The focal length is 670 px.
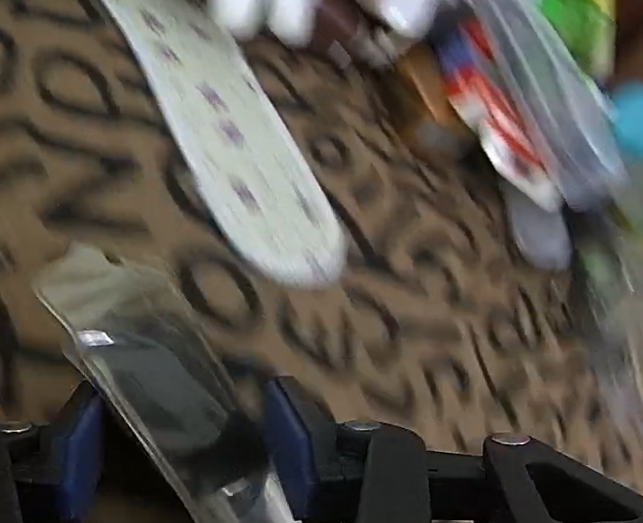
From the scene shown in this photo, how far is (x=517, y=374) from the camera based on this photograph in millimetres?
286

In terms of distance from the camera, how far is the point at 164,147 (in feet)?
0.741

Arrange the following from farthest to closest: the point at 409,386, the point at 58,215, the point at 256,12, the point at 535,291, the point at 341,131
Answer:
the point at 535,291 → the point at 341,131 → the point at 256,12 → the point at 409,386 → the point at 58,215

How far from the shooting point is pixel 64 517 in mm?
92

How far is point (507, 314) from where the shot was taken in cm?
30.4

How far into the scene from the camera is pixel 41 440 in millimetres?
100

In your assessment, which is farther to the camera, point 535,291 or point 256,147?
point 535,291

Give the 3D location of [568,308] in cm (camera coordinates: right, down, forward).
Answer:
(13.2, 2.5, 34.3)

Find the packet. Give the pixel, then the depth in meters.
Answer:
[163, 378], 0.140 meters

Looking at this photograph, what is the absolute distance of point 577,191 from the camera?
1.016 ft

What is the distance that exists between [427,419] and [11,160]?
16.5 cm

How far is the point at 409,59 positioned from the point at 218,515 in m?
0.263

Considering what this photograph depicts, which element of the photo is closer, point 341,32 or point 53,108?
point 53,108

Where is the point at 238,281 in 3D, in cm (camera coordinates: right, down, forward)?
(-2.6, 0.6, 21.6)

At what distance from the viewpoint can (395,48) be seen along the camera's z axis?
326 mm

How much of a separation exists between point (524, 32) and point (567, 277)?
130 mm

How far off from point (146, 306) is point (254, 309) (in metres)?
0.068

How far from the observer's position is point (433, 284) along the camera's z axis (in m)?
0.281

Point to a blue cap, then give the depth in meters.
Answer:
(641, 116), 0.298 meters
